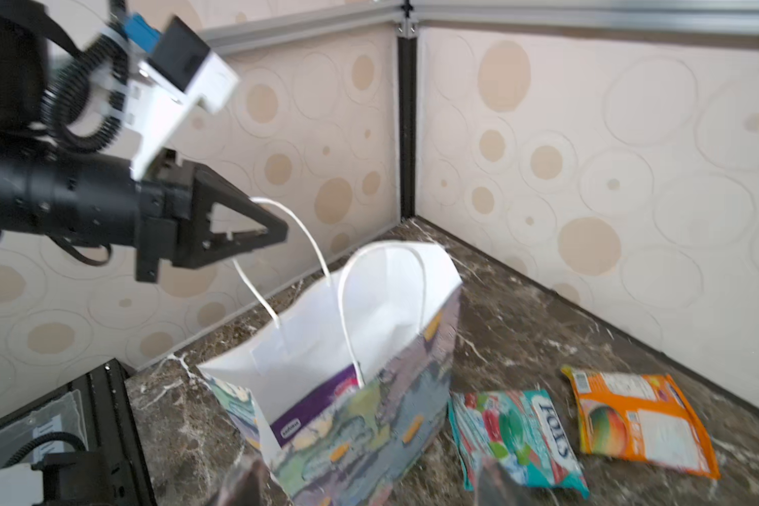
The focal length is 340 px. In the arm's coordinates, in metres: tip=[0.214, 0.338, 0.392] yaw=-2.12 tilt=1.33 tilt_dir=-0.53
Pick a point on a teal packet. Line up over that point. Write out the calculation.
Teal packet: at (508, 428)
Where the gripper would land: below the picture
Gap right in the picture ≈ 0.164 m
Gap up in the picture ≈ 0.187 m
Picture right, in the arm's axes = (cos(yaw), sin(yaw)) = (cos(-2.12), sin(-2.12)) = (-0.522, -0.853)
Picture up, in the arm's axes = (-sin(yaw), cos(yaw)) = (0.853, -0.522)
Move = gap right * picture right + gap up * picture up = 0.164 * (-0.522, -0.853) + 0.187 * (0.853, -0.522) = (0.074, -0.238) m
Target = tip + move = (0.214, 0.338) + (0.074, -0.238) = (0.288, 0.100) m
Length of the move = sqrt(0.074^2 + (-0.238)^2) = 0.249 m
Already lined up (within 0.02 m)? 0.249 >= 0.02, so no
